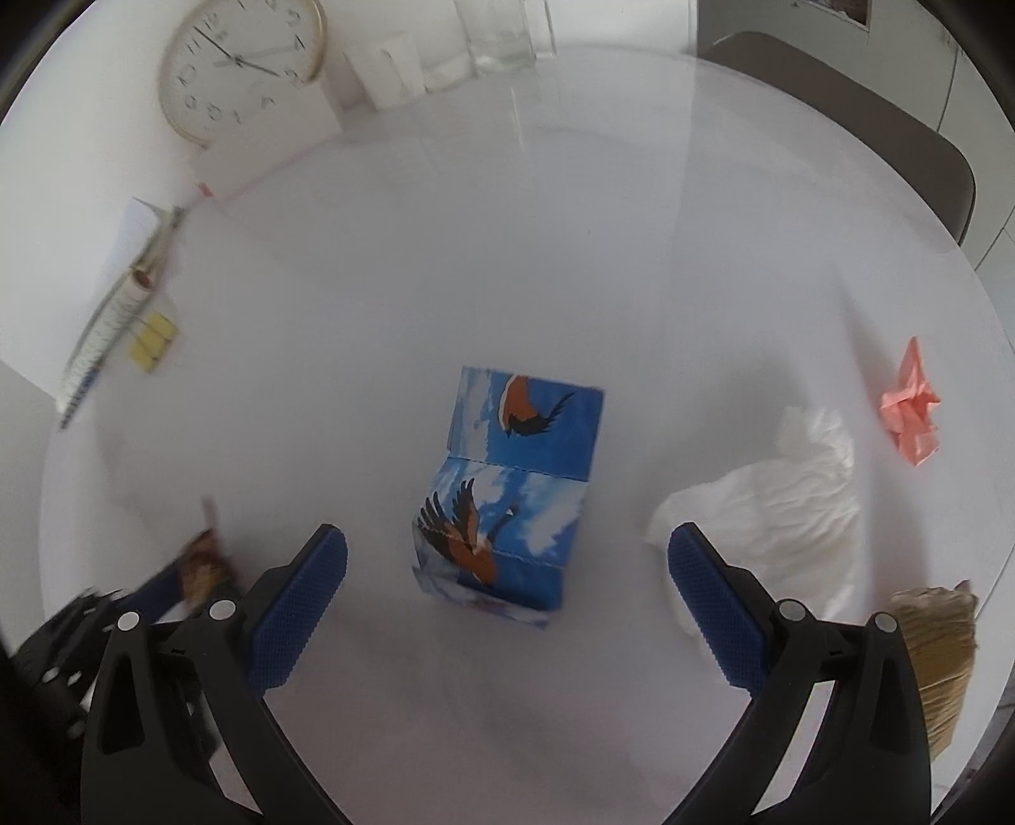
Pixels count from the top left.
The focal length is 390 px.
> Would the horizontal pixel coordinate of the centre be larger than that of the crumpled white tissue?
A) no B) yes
A)
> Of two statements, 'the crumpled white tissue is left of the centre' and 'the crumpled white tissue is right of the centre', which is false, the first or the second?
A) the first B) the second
A)
